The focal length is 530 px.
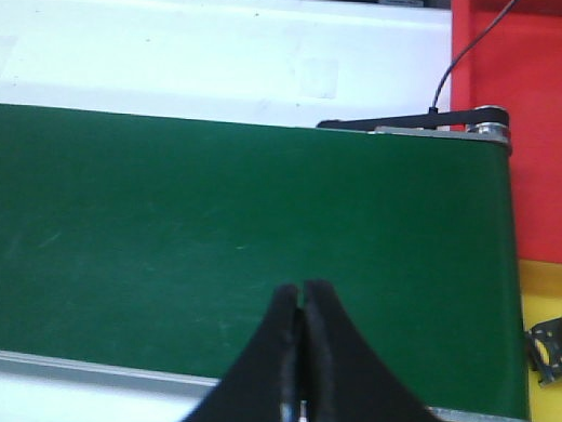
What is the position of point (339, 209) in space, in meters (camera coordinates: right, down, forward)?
(0.032, -0.001, 0.290)

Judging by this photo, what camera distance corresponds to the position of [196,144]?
0.314 m

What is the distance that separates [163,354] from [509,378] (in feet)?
0.529

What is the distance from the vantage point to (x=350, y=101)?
408 millimetres

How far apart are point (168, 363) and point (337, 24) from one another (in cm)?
31.3

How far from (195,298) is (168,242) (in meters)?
0.035

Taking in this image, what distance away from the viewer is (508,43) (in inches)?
16.59

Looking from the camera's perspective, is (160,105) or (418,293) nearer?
(418,293)

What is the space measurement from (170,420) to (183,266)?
0.323 ft

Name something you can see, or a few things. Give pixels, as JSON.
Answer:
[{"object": "thin black cable", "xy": [507, 9]}]

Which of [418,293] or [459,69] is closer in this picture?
[418,293]

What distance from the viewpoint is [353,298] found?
0.881 feet

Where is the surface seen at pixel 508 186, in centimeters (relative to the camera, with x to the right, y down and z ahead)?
(12.6, -1.3, 29.1)

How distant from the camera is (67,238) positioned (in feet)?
0.965

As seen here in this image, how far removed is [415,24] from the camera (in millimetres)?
440

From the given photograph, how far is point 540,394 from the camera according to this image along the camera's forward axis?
0.305 m

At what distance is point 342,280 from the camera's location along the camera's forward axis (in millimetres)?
273

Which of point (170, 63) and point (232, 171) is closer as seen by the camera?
point (232, 171)
